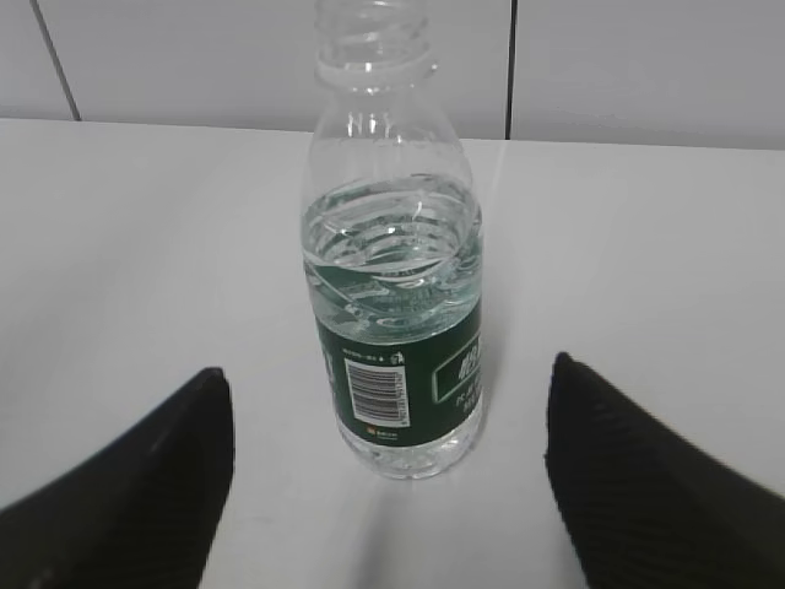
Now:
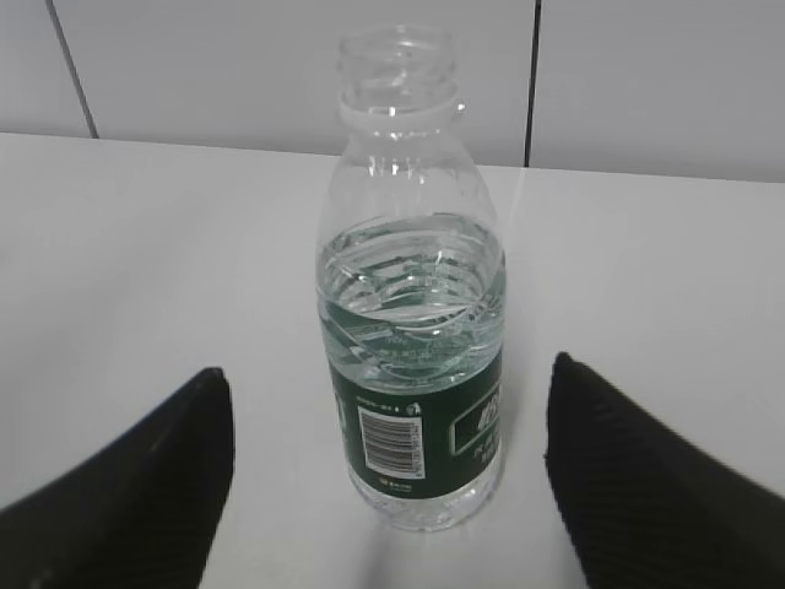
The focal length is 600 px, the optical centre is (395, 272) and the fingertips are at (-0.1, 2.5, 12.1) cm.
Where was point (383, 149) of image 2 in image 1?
[360, 104]
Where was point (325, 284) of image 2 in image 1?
[310, 244]
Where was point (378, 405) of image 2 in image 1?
[363, 356]
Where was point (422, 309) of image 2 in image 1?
[404, 264]
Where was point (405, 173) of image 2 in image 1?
[383, 131]
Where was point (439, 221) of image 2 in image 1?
[417, 182]
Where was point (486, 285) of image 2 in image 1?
[462, 239]
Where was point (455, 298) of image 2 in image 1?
[435, 254]
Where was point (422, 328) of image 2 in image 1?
[402, 278]
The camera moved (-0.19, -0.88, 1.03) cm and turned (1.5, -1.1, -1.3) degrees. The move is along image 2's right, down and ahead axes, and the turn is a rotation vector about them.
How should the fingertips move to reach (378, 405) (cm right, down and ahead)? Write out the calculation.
Match in image 1: (363, 356)
Lens distortion: small
Without the rotation = (363, 356) rotated by (-1.5, 1.1, 1.3) degrees = (372, 371)
Shift in y = 371 - 405 = -34 px
Pixels from centre = 371 - 272 = 99 px
Depth = (focal length * move down - pixels from centre * move ahead) / shift = (600 * (-0.88) - 99 * 1.03) / (-34) = (-528 - 101.97) / (-34) = -629.97 / (-34) = 18.5 cm
Right of the camera = (x - centre x) * depth / focal length = (378 - 395) * 18.5 / 600 = -0.5 cm
Down from the camera = (y - centre y) * depth / focal length = (405 - 272) * 18.5 / 600 = 4.1 cm
From the fingertips = (right, down, depth) - fingertips = (-0.5, 4.1, 18.5) - (-0.1, 2.5, 12.1) = (-0.4, 1.6, 6.4) cm
Would the fingertips close on that exact spot? no
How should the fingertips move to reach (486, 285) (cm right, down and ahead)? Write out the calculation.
Match in image 1: (462, 239)
Lens distortion: small
Without the rotation = (462, 239) rotated by (-1.5, 1.1, 1.3) degrees = (474, 256)
Shift in y = 256 - 285 = -29 px
Pixels from centre = 256 - 272 = -16 px
Depth = (focal length * move down - pixels from centre * move ahead) / shift = (600 * (-0.88) - (-16) * 1.03) / (-29) = (-528 - (-16.48)) / (-29) = -511.52 / (-29) = 17.6 cm
Right of the camera = (x - centre x) * depth / focal length = (486 - 395) * 17.6 / 600 = 2.7 cm
Down from the camera = (y - centre y) * depth / focal length = (285 - 272) * 17.6 / 600 = 0.4 cm
From the fingertips = (right, down, depth) - fingertips = (2.7, 0.4, 17.6) - (-0.1, 2.5, 12.1) = (2.8, -2.1, 5.5) cm
Would the fingertips close on that exact spot? no
